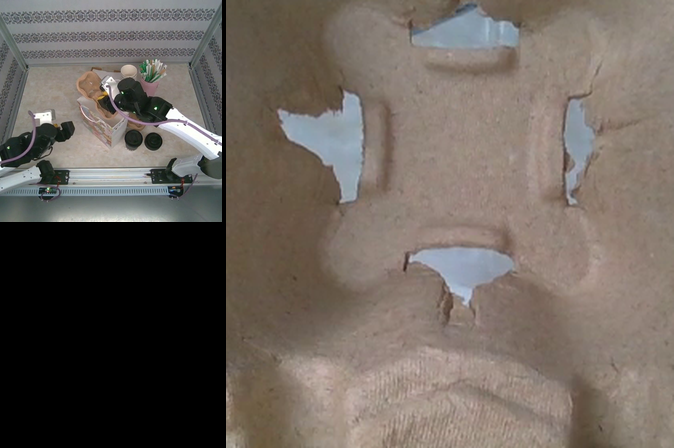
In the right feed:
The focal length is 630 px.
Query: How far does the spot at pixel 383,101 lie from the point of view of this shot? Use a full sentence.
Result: From the viewpoint of this photo, the spot at pixel 383,101 is 13.0 cm away.
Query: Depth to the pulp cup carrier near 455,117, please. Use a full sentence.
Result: Measured from the camera, the pulp cup carrier near 455,117 is 13.1 cm away.
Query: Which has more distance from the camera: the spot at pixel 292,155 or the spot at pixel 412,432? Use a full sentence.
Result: Seen from the camera, of the spot at pixel 412,432 and the spot at pixel 292,155 the further one is the spot at pixel 292,155.
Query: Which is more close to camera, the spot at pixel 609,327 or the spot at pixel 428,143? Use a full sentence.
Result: Of the spot at pixel 609,327 and the spot at pixel 428,143, the one in front from the camera's view is the spot at pixel 609,327.
